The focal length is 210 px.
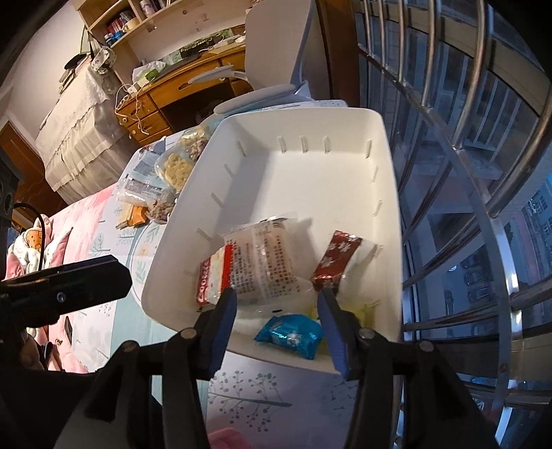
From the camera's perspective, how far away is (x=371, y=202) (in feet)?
0.896

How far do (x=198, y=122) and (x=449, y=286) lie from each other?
1776 mm

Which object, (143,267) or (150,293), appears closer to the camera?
(150,293)

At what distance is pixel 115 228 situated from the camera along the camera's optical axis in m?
0.402

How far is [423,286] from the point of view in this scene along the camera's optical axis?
19.35 inches

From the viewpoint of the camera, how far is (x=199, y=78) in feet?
2.417

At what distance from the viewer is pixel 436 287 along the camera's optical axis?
48.4cm

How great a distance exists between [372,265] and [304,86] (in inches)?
25.08

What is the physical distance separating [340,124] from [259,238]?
0.694 feet

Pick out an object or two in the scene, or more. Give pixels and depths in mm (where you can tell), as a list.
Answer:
- red cookie pack (210, 280): 225 mm
- clear wrapped snack (266, 256)
- brown packet (336, 259): 235 mm
- wooden desk (179, 86): 877 mm
- blue packet (290, 335): 179 mm
- white bin (311, 117): 281 mm

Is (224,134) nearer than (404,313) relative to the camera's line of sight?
Yes

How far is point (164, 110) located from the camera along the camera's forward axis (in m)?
1.039

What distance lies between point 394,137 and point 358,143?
283 mm

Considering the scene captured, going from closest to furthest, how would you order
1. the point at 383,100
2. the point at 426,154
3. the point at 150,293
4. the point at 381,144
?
the point at 150,293 → the point at 381,144 → the point at 426,154 → the point at 383,100

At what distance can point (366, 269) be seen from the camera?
23.7 centimetres

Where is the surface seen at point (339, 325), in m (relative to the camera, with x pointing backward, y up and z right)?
(-0.086, -0.039, 0.028)

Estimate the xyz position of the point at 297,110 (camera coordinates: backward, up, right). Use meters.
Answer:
(-0.274, 0.190, 0.031)

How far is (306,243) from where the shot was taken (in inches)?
10.70
